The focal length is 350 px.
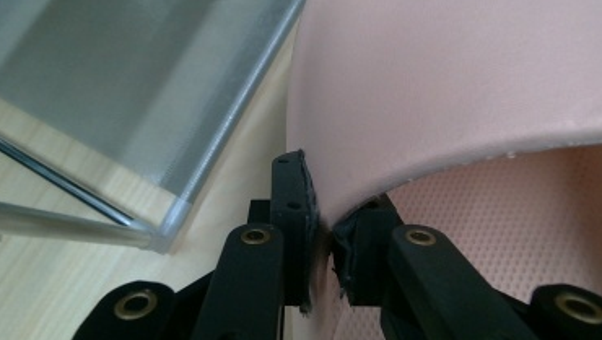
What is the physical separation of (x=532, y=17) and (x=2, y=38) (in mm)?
360

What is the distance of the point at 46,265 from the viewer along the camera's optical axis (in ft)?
0.73

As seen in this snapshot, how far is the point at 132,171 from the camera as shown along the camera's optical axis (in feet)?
0.77

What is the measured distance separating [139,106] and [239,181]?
9.4 cm

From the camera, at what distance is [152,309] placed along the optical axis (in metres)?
0.06

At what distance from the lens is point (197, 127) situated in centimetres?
23.7

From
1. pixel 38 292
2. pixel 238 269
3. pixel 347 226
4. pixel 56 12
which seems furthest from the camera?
pixel 56 12

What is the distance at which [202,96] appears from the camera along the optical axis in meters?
0.24

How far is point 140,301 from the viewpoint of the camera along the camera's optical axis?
0.197 ft

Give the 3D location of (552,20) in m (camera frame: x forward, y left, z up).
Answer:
(0.062, -0.044, 0.026)

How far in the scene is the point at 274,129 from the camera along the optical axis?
23.8 cm

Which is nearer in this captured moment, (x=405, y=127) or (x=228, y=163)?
(x=405, y=127)

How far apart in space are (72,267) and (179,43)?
0.566 ft

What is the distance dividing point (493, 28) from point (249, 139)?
184 mm

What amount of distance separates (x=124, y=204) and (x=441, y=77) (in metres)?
0.22

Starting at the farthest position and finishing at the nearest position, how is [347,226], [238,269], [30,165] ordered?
1. [30,165]
2. [347,226]
3. [238,269]

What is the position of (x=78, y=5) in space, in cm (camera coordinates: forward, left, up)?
(27.2, 18.0, 13.3)

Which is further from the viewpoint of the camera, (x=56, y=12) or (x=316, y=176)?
(x=56, y=12)

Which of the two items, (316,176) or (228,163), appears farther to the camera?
(228,163)

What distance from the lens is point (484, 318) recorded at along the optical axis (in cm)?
5.5

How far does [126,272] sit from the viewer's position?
0.722ft

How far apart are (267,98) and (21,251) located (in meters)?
0.20

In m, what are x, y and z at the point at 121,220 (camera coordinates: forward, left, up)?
(0.226, 0.118, -0.033)
